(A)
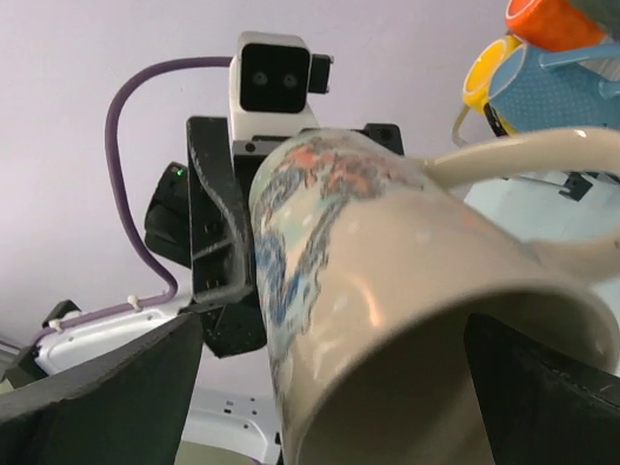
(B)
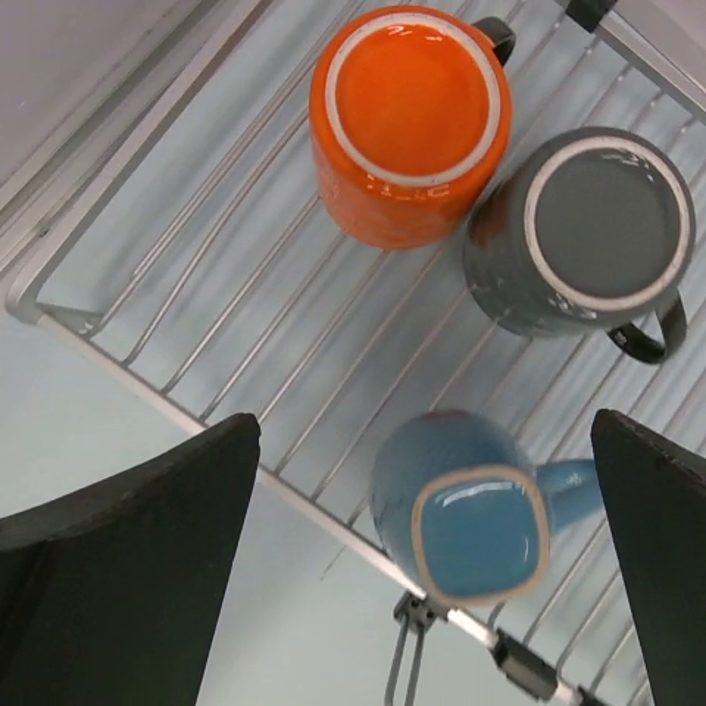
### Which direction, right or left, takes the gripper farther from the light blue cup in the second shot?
Left

